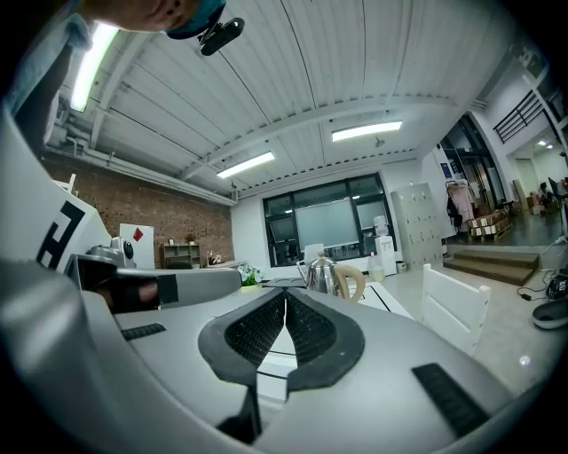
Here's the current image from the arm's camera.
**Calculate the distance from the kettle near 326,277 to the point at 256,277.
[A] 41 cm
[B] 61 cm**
[A] 41 cm

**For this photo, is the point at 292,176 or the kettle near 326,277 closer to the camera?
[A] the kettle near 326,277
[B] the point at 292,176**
[A] the kettle near 326,277

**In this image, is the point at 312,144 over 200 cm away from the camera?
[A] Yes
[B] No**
[A] Yes

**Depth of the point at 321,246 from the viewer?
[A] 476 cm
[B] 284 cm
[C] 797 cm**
[B] 284 cm

